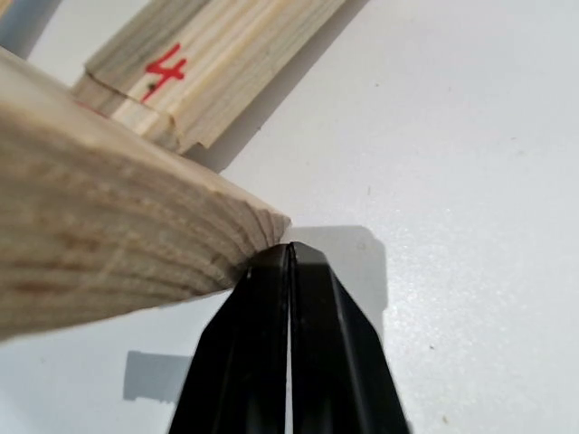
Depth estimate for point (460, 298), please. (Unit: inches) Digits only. 3.5
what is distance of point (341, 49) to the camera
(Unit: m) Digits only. 0.117
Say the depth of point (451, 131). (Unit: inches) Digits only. 4.0
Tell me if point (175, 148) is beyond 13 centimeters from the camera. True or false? False.
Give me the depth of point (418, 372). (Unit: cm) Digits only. 8.7
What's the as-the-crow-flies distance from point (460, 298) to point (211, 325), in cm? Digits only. 7.8
